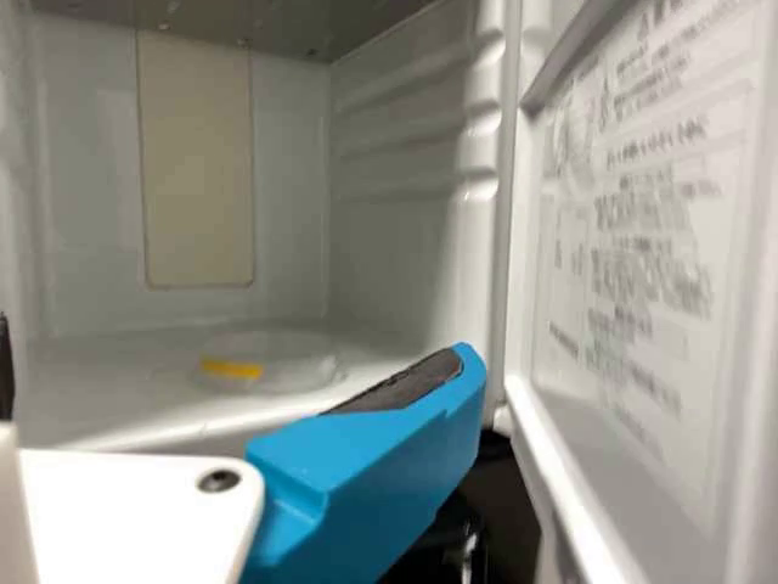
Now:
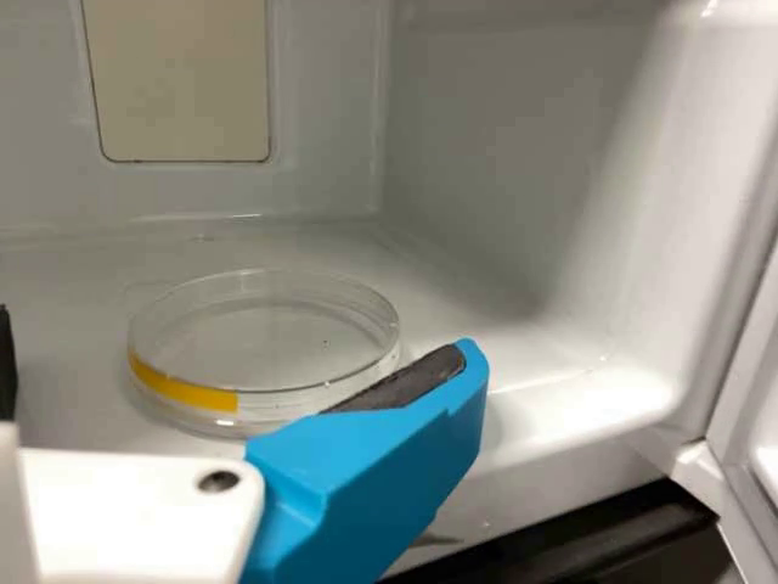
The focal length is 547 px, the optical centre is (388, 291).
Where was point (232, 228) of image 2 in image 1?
[229, 325]
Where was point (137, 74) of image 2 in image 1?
[173, 232]
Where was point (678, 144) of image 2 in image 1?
[464, 250]
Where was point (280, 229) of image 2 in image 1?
[261, 325]
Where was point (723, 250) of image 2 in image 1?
[486, 295]
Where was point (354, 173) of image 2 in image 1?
[310, 287]
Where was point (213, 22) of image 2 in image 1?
[221, 201]
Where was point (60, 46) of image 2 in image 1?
[127, 218]
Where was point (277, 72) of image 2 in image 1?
[260, 227]
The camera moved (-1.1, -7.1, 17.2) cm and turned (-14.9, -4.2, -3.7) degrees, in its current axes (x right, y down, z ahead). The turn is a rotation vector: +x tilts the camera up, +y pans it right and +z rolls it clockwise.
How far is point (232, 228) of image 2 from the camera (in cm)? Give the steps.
Same point in image 1: (229, 325)
Lens distortion: small
Corrected for the turn = (229, 325) rotated by (14.9, 4.2, 3.7) degrees = (272, 173)
Parallax in y = 173 - 228 = -55 px
Pixels from centre = 173 - 291 = -118 px
Depth = (focal length * move down - pixels from centre * move ahead) / parallax = (547 * (-7.1) - (-118) * 17.2) / (-55) = (-3883.7 - (-2029.6)) / (-55) = -1854.1 / (-55) = 33.7 cm
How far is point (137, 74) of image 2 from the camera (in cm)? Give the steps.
Same point in image 1: (173, 232)
Lens distortion: small
Corrected for the turn = (173, 232) rotated by (14.9, 4.2, 3.7) degrees = (215, 71)
Parallax in x = 215 - 137 = 78 px
Pixels from centre = 215 - 388 = -173 px
Depth = (focal length * move right - pixels from centre * move ahead) / parallax = (547 * (-1.1) - (-173) * 17.2) / 78 = (-601.7 - (-2975.6)) / 78 = 2373.9 / 78 = 30.4 cm
